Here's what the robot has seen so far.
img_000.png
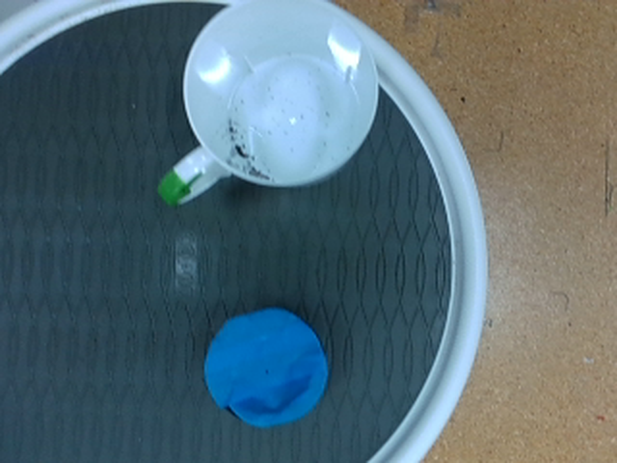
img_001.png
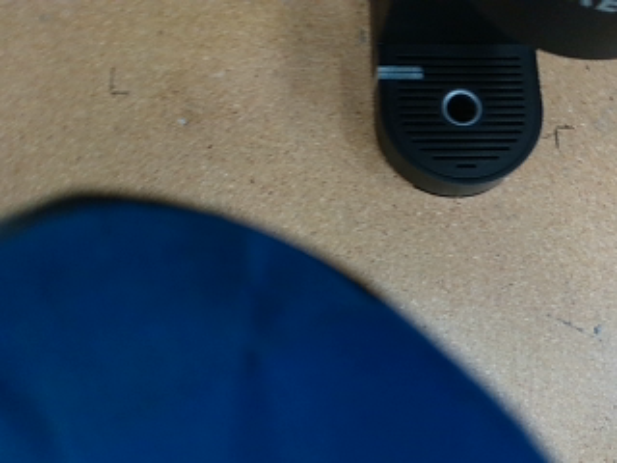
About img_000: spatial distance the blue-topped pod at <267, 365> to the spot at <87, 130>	0.151 m
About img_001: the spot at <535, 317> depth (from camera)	0.421 m
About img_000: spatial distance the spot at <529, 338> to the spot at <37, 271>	0.357 m
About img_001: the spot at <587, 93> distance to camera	0.466 m
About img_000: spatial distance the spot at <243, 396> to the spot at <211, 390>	0.015 m
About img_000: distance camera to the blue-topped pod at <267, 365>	0.263 m
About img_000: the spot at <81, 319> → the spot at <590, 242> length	0.378 m
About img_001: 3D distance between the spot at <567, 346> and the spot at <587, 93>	0.198 m
